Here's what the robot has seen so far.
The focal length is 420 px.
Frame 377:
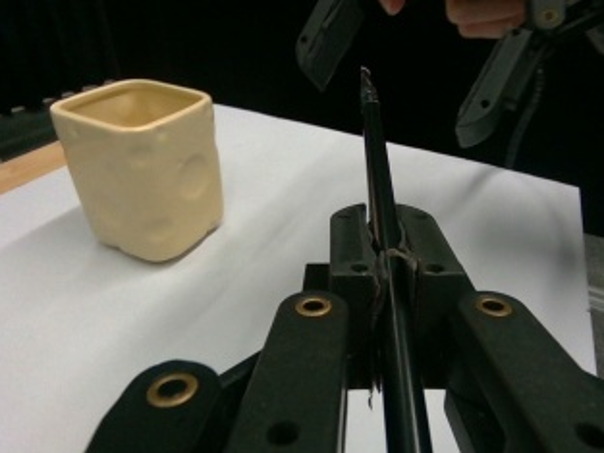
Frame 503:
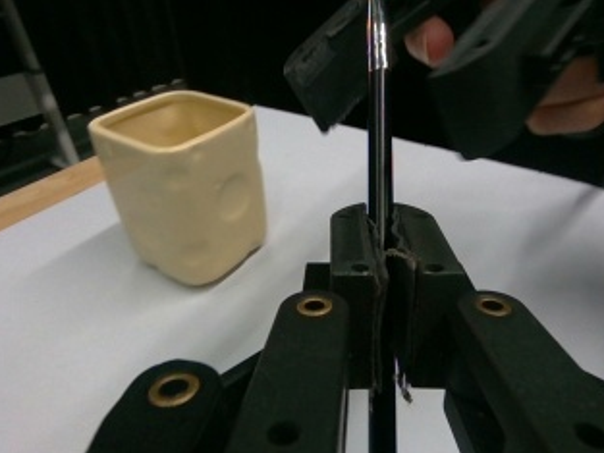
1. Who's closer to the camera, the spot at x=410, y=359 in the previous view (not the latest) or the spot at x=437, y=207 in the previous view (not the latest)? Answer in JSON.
{"answer": "spot at x=410, y=359 in the previous view (not the latest)"}
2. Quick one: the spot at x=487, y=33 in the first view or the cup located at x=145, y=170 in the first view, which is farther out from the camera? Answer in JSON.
{"answer": "cup located at x=145, y=170 in the first view"}
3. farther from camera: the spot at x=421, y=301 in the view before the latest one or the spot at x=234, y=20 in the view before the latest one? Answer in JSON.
{"answer": "spot at x=234, y=20 in the view before the latest one"}
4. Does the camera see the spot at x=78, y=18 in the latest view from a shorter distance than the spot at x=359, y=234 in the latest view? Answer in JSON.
{"answer": false}
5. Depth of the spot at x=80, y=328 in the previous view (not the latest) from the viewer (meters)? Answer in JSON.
{"answer_m": 0.278}
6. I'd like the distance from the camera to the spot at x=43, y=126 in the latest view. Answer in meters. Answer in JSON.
{"answer_m": 1.999}
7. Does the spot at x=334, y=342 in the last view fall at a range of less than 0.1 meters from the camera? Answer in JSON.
{"answer": true}
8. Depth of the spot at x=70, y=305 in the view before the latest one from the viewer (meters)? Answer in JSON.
{"answer_m": 0.294}
